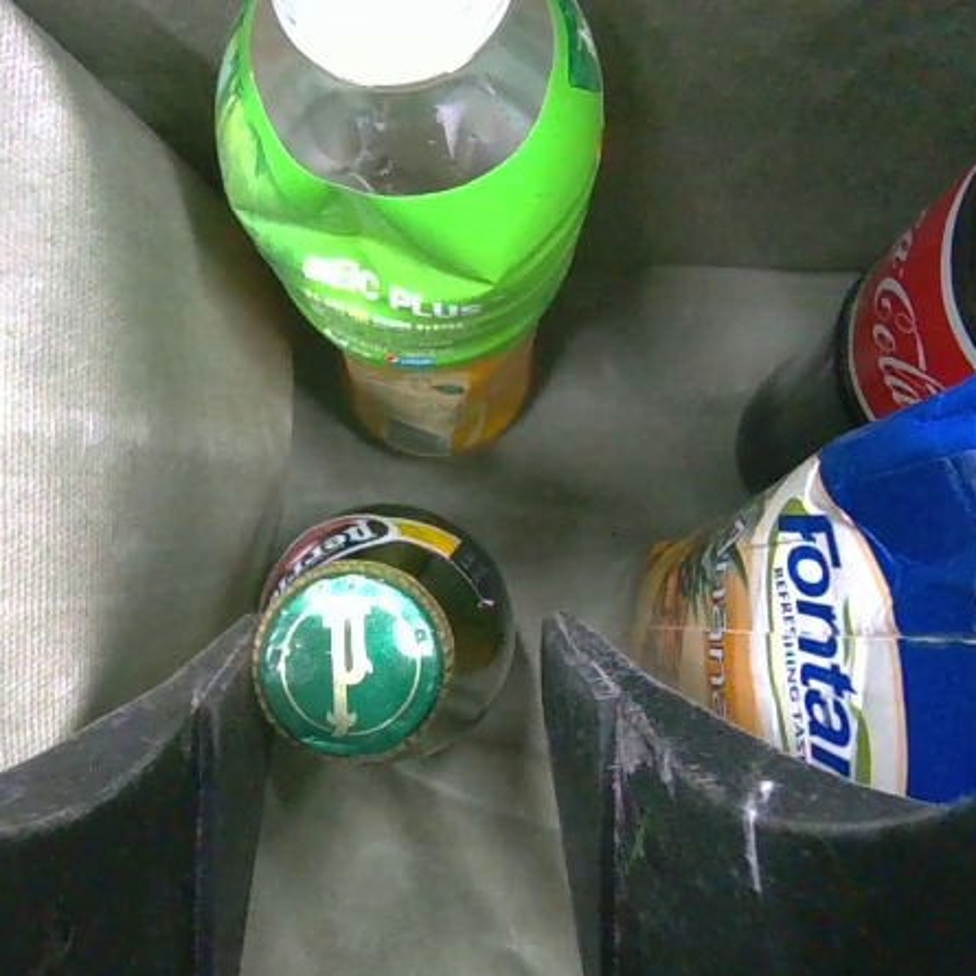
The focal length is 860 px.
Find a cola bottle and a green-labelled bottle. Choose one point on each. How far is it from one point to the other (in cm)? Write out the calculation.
Cola bottle: pixel (928, 286), depth ≈ 15.2 cm
Green-labelled bottle: pixel (413, 198), depth ≈ 12.3 cm
Offset in the image plane ≈ 9.2 cm
Depth offset = 15.2 - 12.3 = 2.9 cm
Distance = √(offset in the image plane² + depth offset²) = √(9.2² + 2.9²) = 9.6 cm
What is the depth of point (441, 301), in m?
0.14
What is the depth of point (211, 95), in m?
0.19
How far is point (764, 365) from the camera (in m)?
0.30
